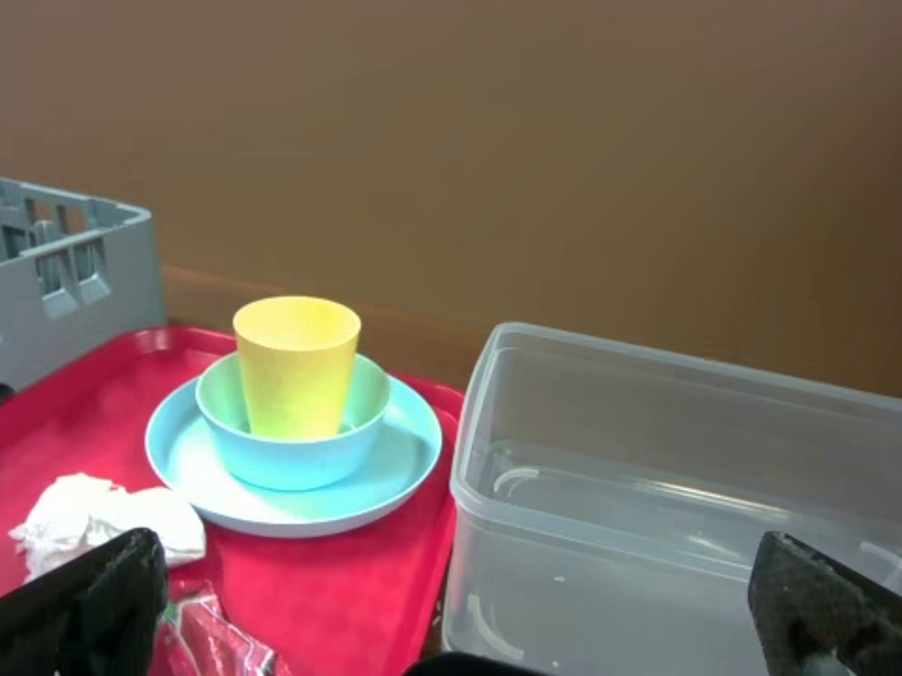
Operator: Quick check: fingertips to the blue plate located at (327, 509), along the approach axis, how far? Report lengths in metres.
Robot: About 0.203m.
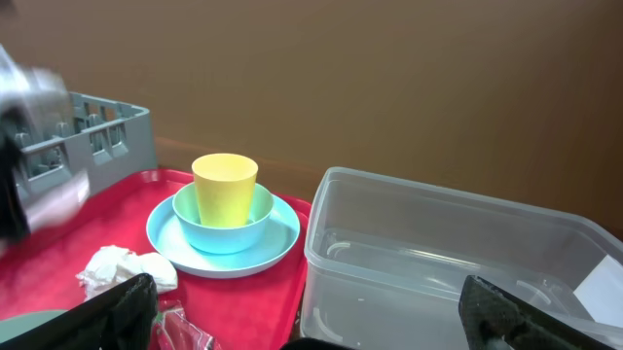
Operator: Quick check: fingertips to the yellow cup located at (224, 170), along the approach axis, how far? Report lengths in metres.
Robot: About 0.270m.
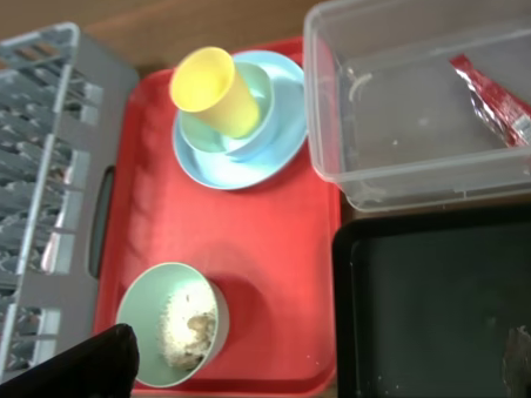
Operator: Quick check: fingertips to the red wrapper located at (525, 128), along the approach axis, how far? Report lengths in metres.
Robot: About 0.286m.
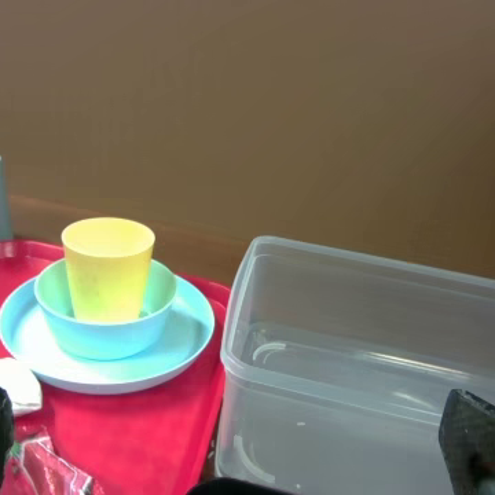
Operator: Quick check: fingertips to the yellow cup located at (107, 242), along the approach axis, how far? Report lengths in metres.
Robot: About 0.269m.
